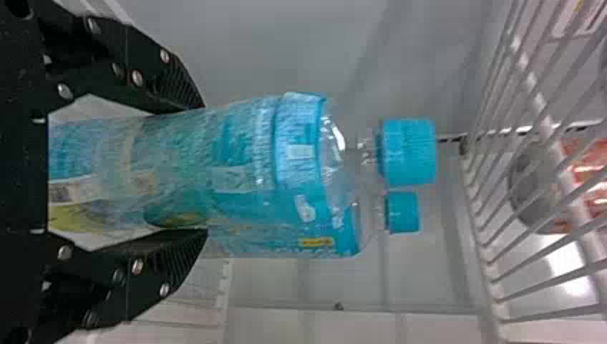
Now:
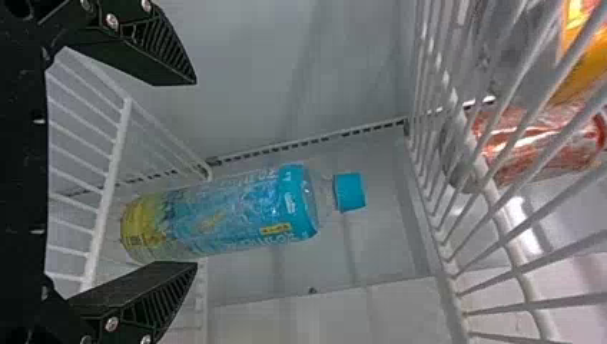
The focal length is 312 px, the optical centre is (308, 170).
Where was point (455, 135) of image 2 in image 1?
[543, 167]
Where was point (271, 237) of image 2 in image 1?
[310, 250]
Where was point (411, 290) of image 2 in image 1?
[449, 325]
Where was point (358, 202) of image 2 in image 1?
[412, 226]
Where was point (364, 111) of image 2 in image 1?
hidden
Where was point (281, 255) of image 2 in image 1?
[309, 263]
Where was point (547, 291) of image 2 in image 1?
out of view
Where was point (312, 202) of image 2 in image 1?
[360, 219]
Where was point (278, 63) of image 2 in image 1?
[337, 61]
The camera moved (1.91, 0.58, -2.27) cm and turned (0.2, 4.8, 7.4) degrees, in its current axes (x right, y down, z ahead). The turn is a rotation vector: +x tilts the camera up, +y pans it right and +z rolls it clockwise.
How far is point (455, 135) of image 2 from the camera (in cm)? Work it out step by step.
In image 1: (543, 167)
Lens distortion: small
Without the rotation = (543, 167) rotated by (-0.2, -4.8, -7.4) degrees = (502, 141)
Shift in x = 502 - 455 = 47 px
Pixels from centre = 502 - 308 = 194 px
Depth = (focal length × move right - pixels from centre × move ahead) / shift = (312 × 1.91 - 194 × (-2.27)) / 47 = (595.92 - (-440.38)) / 47 = 1036.3 / 47 = 22.0 cm
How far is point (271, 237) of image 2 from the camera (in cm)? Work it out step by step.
In image 1: (310, 250)
Lens distortion: small
Without the rotation = (310, 250) rotated by (-0.2, -4.8, -7.4) degrees = (294, 252)
Shift in x = 294 - 271 = 23 px
Pixels from centre = 294 - 308 = -14 px
Depth = (focal length × move right - pixels from centre × move ahead) / shift = (312 × 1.91 - (-14) × (-2.27)) / 23 = (595.92 - 31.78) / 23 = 564.14 / 23 = 24.5 cm
